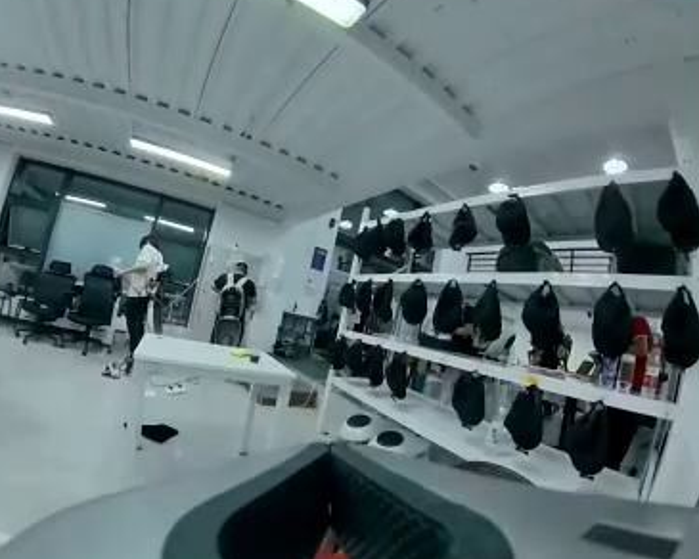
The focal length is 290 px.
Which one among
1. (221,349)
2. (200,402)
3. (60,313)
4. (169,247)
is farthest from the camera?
(169,247)

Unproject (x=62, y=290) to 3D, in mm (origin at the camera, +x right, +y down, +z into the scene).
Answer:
(-3828, 62, 2828)

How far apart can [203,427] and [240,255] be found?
289.0 centimetres

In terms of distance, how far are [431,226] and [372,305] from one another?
0.62 metres

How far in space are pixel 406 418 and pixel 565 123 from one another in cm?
239.1

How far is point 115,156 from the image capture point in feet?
11.22

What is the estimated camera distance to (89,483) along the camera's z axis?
91.5 centimetres

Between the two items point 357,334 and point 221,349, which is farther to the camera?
point 357,334

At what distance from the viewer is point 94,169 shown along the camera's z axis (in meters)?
3.26

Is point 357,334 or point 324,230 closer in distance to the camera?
point 357,334

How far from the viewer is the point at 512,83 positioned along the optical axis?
1.72 metres

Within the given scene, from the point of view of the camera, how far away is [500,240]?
188.1 centimetres

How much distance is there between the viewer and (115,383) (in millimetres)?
2194

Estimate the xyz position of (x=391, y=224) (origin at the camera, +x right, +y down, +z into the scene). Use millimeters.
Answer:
(279, -362, 1906)

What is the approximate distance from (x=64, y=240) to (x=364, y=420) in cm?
472.3

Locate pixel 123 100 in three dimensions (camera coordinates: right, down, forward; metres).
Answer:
(-2.238, -1.894, 2.215)

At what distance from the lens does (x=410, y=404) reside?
173.3cm

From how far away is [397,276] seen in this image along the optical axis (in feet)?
5.95

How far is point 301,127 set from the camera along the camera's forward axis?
2.74 metres

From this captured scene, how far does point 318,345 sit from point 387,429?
3001 millimetres

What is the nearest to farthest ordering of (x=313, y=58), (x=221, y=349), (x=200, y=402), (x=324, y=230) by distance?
(x=221, y=349) → (x=313, y=58) → (x=200, y=402) → (x=324, y=230)

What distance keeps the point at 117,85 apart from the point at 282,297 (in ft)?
11.77

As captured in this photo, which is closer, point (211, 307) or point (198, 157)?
point (198, 157)
